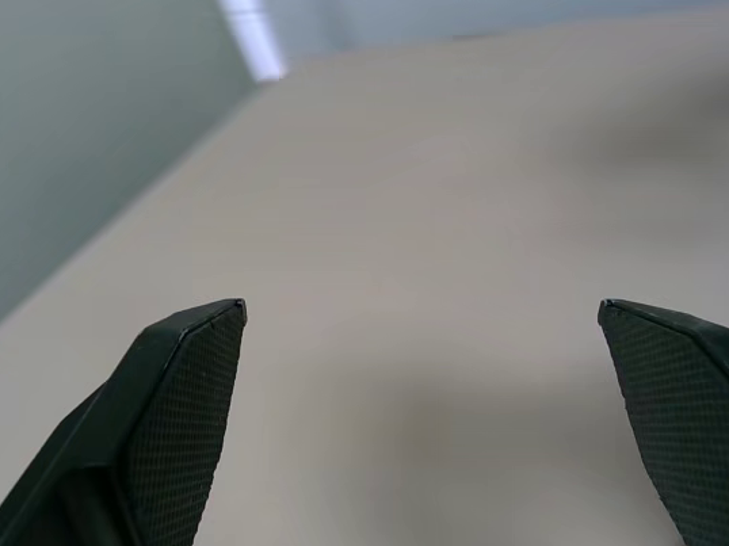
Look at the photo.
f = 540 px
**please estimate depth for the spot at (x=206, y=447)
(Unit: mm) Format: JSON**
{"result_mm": 80}

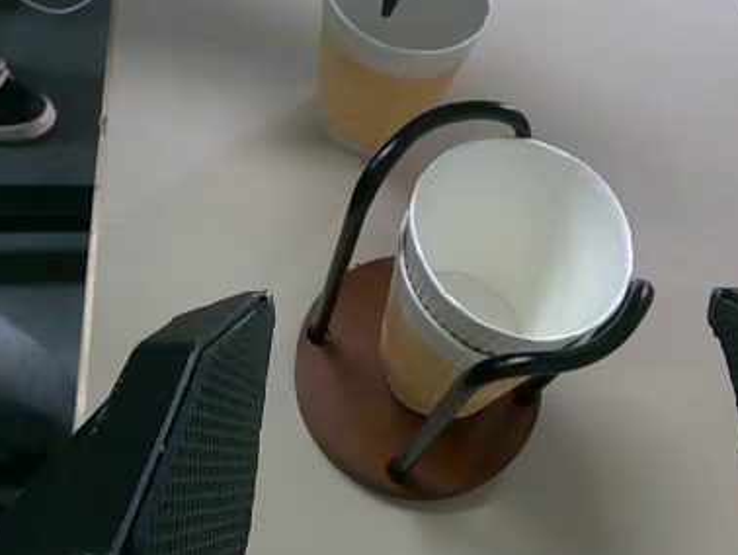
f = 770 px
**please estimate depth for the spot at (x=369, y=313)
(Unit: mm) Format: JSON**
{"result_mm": 330}

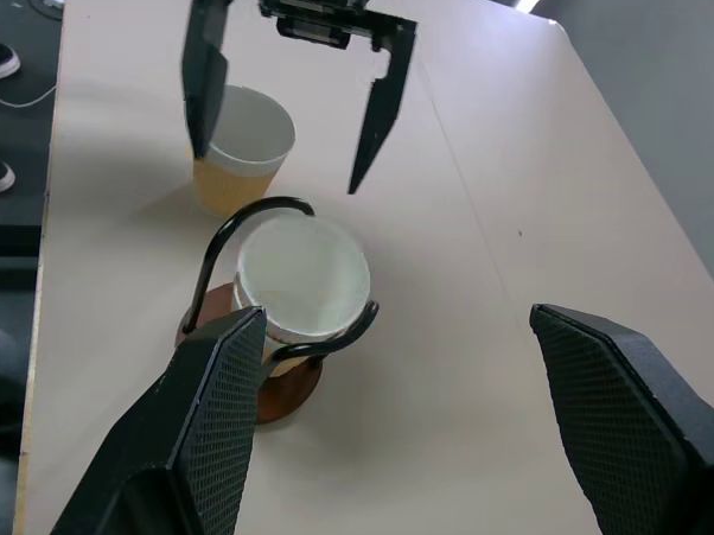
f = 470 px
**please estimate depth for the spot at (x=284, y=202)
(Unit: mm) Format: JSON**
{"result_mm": 257}

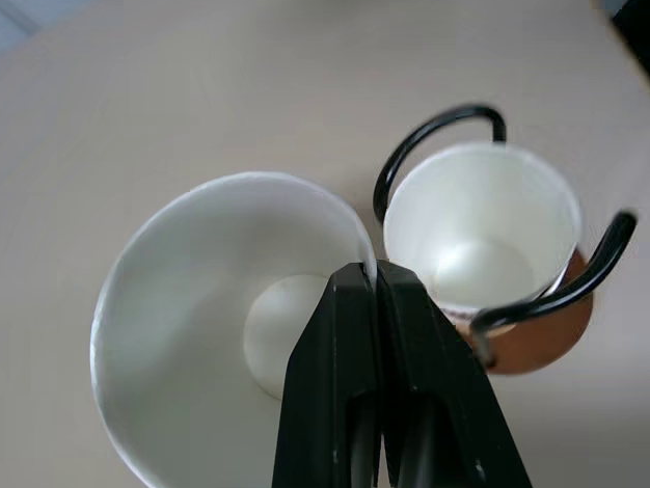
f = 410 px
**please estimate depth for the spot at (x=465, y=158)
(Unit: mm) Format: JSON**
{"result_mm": 188}

